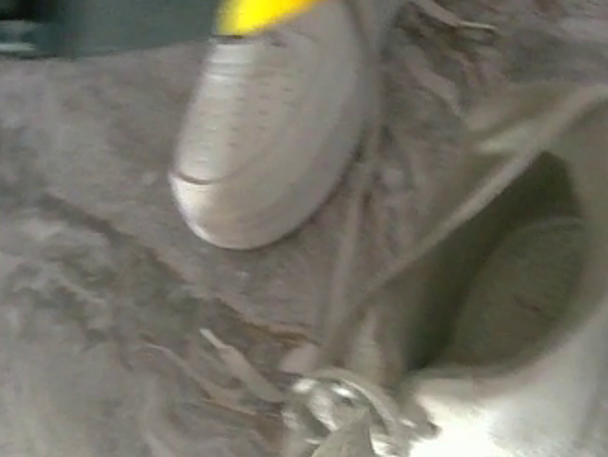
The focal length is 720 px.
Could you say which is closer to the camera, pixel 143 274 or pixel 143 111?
pixel 143 274

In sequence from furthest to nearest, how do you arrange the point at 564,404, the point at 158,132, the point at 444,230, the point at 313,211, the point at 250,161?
the point at 158,132
the point at 313,211
the point at 250,161
the point at 444,230
the point at 564,404

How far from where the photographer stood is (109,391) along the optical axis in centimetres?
36.5

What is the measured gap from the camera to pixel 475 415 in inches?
7.02

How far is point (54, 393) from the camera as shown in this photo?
381 millimetres

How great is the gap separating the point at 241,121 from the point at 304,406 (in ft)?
0.63

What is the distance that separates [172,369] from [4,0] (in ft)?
0.78

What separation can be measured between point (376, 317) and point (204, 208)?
16.3 centimetres

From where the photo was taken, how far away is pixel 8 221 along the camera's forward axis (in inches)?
19.13

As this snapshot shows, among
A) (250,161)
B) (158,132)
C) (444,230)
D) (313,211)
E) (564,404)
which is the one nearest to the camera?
(564,404)

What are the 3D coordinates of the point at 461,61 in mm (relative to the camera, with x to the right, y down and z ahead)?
(84, -89, 391)

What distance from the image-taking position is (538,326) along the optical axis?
0.854 feet

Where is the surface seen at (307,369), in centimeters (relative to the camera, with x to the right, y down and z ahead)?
(0.2, 6.4, 32.3)

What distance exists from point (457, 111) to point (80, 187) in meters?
0.25

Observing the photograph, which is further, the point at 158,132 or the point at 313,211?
the point at 158,132

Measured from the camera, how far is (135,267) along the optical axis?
40.9 centimetres

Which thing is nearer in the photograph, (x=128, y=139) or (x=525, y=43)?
(x=525, y=43)

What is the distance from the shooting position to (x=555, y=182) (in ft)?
0.77

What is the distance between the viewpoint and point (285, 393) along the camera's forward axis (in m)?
0.32

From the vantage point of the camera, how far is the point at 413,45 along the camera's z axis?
414 mm

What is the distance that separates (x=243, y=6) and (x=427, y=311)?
11.5 centimetres

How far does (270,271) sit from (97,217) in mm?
141

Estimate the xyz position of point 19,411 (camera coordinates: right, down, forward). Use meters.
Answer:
(-0.153, 0.099, 0.384)
